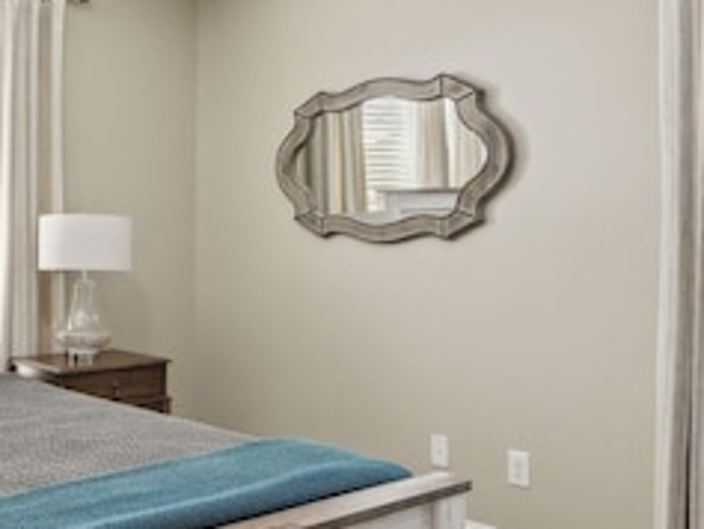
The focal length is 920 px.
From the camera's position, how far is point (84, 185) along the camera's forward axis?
4170 millimetres

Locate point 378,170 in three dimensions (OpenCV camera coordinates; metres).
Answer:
(0.08, -0.39, 3.98)

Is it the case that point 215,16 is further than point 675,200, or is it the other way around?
point 215,16

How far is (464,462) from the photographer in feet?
12.4

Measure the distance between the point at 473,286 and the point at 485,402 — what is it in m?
0.44

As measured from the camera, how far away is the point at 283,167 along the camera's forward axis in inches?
169

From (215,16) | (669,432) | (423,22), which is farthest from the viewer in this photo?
(215,16)

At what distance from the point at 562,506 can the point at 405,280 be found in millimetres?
1013

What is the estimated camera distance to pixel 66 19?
4033mm

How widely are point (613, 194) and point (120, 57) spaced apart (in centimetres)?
226

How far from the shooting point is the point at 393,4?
13.0 ft

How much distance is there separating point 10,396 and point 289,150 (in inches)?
76.7

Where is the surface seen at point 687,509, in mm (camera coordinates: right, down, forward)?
(956, 733, 3114)

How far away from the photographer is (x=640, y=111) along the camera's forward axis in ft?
11.0

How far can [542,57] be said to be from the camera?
355cm

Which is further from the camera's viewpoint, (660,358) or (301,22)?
(301,22)

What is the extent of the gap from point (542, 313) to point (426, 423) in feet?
2.18

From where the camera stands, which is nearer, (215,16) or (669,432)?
(669,432)

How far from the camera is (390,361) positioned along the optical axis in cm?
397

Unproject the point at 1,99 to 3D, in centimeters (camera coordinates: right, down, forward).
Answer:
(-148, -71, 371)

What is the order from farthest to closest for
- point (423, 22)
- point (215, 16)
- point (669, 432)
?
point (215, 16)
point (423, 22)
point (669, 432)

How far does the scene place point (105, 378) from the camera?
3.64m

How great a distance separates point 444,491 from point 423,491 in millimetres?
64
